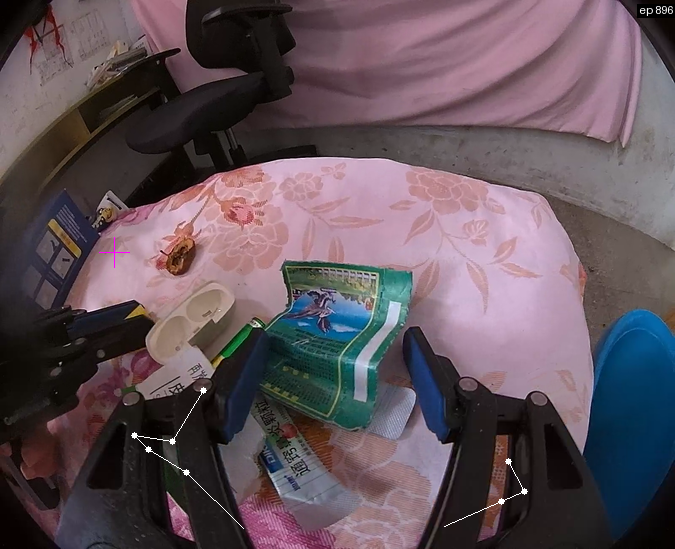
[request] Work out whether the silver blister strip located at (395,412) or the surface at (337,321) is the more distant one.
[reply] the surface at (337,321)
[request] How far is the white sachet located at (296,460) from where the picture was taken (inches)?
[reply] approx. 3.1 inches
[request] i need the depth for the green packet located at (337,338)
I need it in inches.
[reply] approx. 4.1 inches
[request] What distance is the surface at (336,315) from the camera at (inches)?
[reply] approx. 4.6 inches
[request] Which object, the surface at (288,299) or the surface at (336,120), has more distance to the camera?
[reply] the surface at (336,120)
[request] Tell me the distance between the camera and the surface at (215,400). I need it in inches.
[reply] approx. 2.8 inches
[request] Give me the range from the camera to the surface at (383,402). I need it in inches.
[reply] approx. 3.8 inches
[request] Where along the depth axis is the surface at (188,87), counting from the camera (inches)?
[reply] approx. 27.5 inches
